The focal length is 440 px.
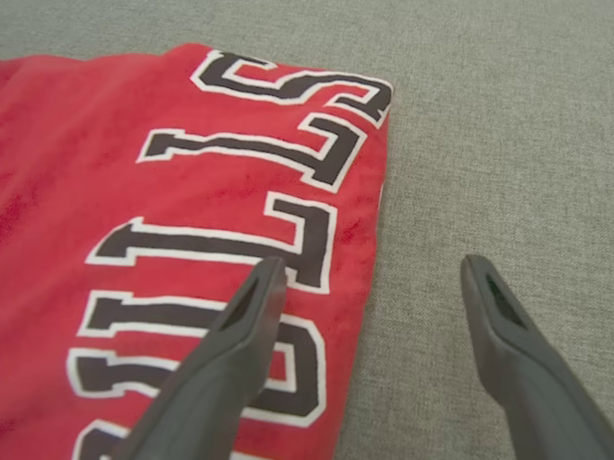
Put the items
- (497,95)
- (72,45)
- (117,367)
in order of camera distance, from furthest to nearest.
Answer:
(72,45)
(497,95)
(117,367)

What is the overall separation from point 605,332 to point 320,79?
133mm

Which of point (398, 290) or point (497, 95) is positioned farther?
point (497, 95)

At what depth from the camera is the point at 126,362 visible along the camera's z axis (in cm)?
11.0

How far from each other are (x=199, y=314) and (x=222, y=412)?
4.0 centimetres

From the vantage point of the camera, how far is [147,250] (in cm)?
12.3

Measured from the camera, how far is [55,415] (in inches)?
4.61

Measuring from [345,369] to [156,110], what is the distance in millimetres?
99

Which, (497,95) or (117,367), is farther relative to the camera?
(497,95)

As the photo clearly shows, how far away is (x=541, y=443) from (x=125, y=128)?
140 mm

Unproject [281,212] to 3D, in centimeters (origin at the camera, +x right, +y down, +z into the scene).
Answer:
(-0.7, -0.5, 12.9)

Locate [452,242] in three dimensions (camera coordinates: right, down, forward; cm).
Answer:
(5.5, 0.4, 16.1)

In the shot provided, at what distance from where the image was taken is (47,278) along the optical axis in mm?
133

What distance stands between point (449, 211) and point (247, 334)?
0.110 meters

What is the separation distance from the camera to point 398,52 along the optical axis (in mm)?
231

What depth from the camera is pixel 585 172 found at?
0.170 m

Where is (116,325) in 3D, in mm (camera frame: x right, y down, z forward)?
(-46, 23, 115)

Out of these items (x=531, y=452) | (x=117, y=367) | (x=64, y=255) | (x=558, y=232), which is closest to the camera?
(x=531, y=452)

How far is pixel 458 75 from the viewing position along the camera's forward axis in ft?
0.705

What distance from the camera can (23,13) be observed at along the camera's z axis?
0.286 metres

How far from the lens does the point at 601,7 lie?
25.2 centimetres

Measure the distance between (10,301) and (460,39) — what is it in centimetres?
23.0

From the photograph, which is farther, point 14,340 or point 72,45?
point 72,45
